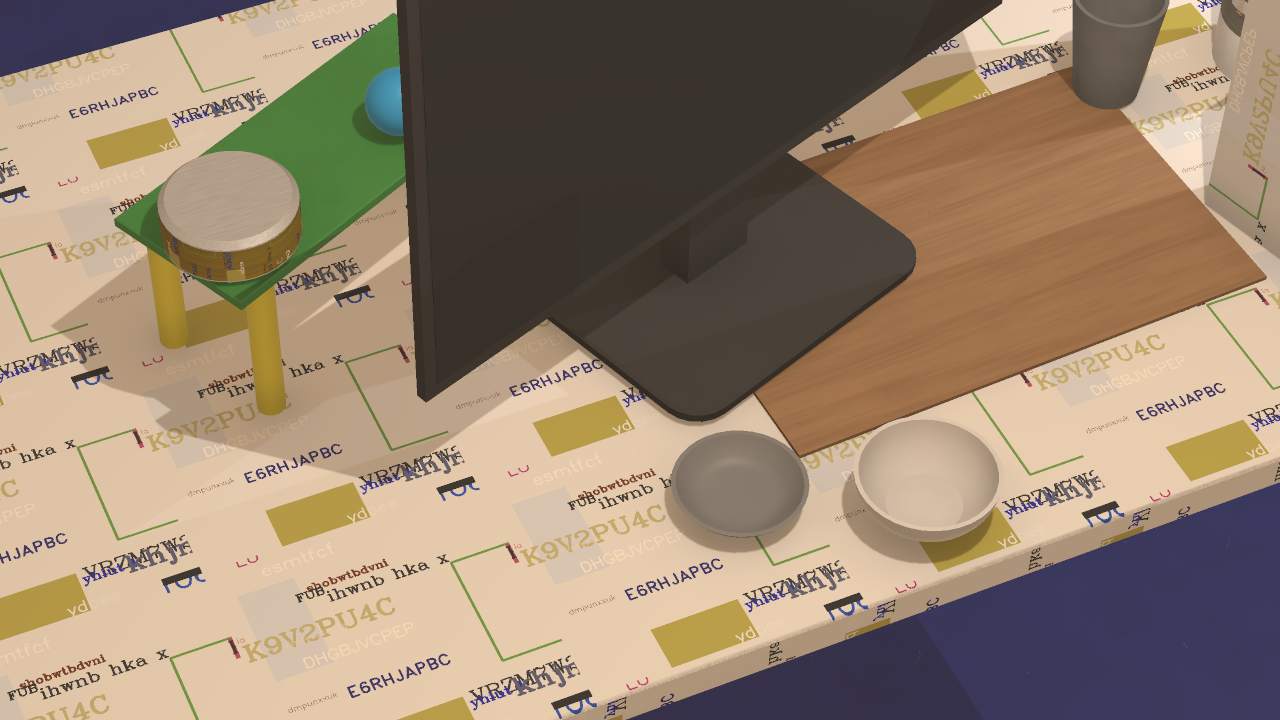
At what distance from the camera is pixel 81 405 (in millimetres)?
1961

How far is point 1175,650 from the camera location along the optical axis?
2.717 m

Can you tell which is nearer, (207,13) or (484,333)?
(484,333)

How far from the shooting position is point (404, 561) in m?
1.882

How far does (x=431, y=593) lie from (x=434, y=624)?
2.3cm

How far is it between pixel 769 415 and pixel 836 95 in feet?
0.703

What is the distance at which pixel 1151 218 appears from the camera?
6.842 feet

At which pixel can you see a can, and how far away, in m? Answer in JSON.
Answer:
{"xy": [230, 216], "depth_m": 1.855}

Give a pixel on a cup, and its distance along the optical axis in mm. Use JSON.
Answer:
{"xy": [1113, 48], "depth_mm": 2105}

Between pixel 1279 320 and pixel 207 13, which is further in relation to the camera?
pixel 207 13

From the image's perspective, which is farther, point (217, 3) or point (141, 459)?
point (217, 3)

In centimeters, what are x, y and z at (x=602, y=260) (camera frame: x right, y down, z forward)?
(-2.3, -6.1, 190.8)

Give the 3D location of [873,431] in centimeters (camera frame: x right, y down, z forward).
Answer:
(14.4, 4.4, 191.3)

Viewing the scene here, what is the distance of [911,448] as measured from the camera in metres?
1.930

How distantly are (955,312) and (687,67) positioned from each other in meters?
0.284

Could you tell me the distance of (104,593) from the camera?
1.861 metres

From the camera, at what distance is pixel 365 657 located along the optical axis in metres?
1.833

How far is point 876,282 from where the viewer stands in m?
2.027

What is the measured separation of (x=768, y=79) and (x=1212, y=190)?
0.346m
